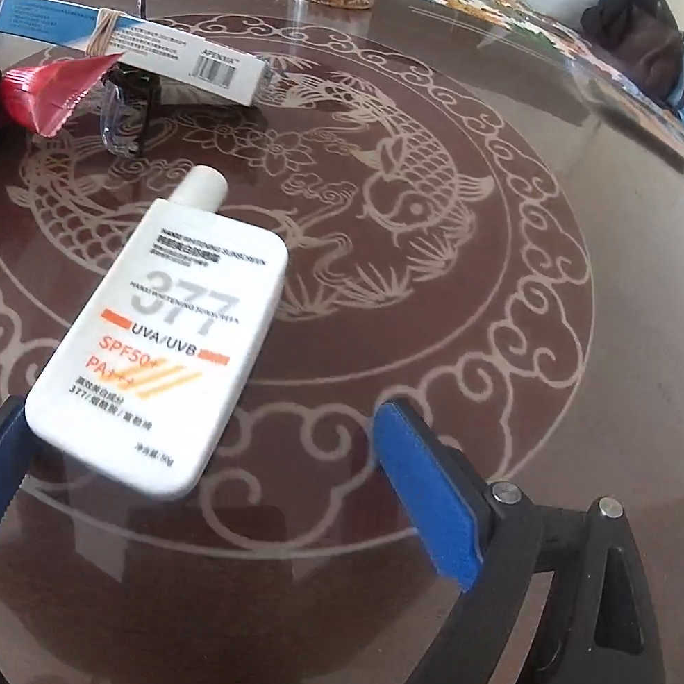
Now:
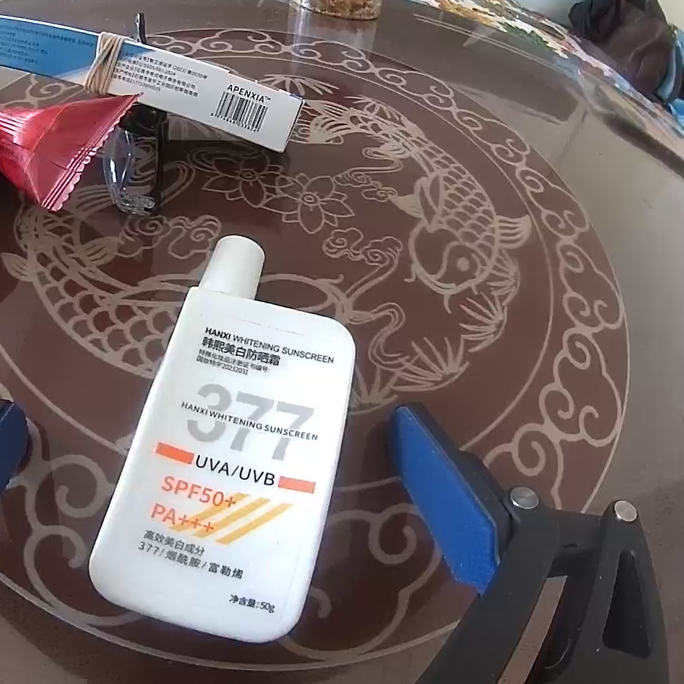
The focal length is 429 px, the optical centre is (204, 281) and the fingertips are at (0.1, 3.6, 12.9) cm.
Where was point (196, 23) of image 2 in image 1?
[199, 8]
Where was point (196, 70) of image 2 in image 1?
[177, 38]
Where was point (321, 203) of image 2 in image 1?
[286, 153]
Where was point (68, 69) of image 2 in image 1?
[73, 38]
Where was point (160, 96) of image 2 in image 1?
[147, 59]
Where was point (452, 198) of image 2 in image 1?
[413, 156]
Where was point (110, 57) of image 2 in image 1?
[108, 28]
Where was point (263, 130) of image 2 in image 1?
[232, 87]
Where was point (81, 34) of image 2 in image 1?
[86, 9]
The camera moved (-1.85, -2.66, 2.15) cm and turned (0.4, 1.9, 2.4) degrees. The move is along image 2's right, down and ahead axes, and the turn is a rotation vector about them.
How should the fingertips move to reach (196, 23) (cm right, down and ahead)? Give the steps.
Same point in image 1: (199, 8)
Lens distortion: too large to triangulate
Depth ≈ 27.4 cm
Right of the camera ≈ -0.5 cm
Down from the camera ≈ -19.0 cm
Offset = (right, down, depth) − fingertips = (-0.5, -19.0, 27.4) − (0.1, 3.6, 12.9) = (-0.6, -22.6, 14.5) cm
Between the fingers? no
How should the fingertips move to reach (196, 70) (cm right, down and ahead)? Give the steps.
Same point in image 1: (177, 38)
Lens distortion: too large to triangulate
Depth ≈ 14.1 cm
Right of the camera ≈ -0.3 cm
Down from the camera ≈ -7.6 cm
Offset = (right, down, depth) − fingertips = (-0.3, -7.6, 14.1) − (0.1, 3.6, 12.9) = (-0.4, -11.2, 1.2) cm
Between the fingers? no
